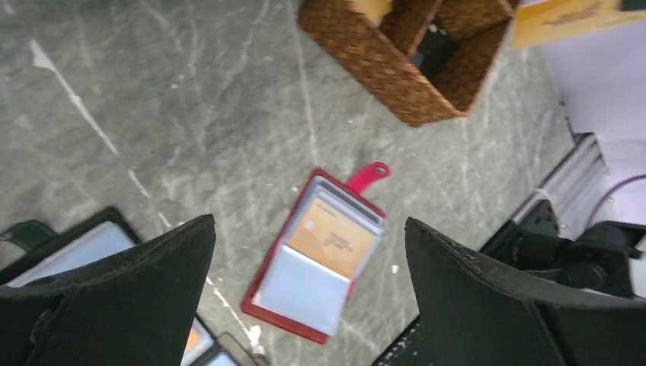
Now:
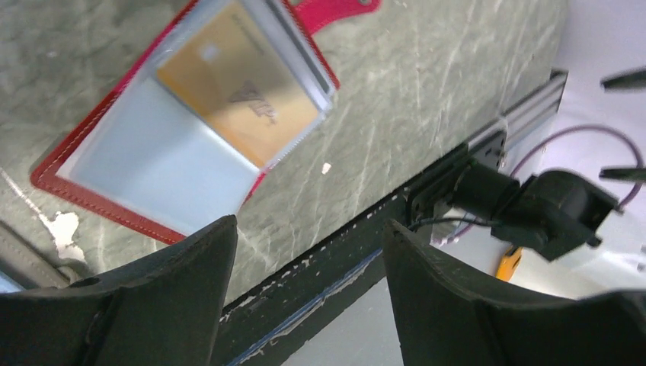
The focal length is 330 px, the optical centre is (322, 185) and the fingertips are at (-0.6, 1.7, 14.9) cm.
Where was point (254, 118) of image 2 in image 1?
[339, 250]
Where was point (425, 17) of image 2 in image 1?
[431, 154]
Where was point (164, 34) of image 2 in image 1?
[287, 222]
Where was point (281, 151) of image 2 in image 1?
[359, 265]
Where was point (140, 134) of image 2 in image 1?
[284, 274]
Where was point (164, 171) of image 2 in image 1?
[298, 292]
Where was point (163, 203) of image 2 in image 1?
[301, 310]
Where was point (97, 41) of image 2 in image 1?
[261, 235]
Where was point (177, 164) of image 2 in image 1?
[304, 287]
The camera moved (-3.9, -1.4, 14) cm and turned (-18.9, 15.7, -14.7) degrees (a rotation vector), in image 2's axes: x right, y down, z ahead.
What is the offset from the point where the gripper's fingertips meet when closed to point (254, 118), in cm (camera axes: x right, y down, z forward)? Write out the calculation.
Same point in image 1: (339, 250)
Lens distortion: small, but the parallax is too slight for a reliable depth
Depth: about 19.5 cm
Right of the camera = (x - centre x) * depth / focal length = (254 - 322) * 19.5 / 330 = -4.0 cm
Down from the camera = (y - centre y) * depth / focal length = (118 - 185) * 19.5 / 330 = -4.0 cm
Offset = (right, down, depth) - fingertips = (-4.0, -4.0, 19.5) - (-0.6, 1.7, 14.9) = (-3.4, -5.7, 4.6) cm
If I closed now, would that point be between the fingertips? no
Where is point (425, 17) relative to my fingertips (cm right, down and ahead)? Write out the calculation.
Same point in image 1: (431, 154)
Lens distortion: small
With the camera's turn undone = (431, 154) rotated by (18.9, -15.7, 14.7) degrees = (360, 61)
Shift in x = 360 - 425 = -65 px
Pixels from centre = 360 - 322 = 38 px
Depth = (focal length * move right - pixels from centre * move ahead) / shift = (330 * (-3.9) - 38 * 14) / (-65) = (-1287 - 532) / (-65) = -1819 / (-65) = 28.0 cm
Right of the camera: about 8.9 cm
Down from the camera: about -14.3 cm
Offset = (right, down, depth) - fingertips = (8.9, -14.3, 28.0) - (-0.6, 1.7, 14.9) = (9.5, -16.0, 13.1) cm
If I closed now, would that point be between the fingertips? no
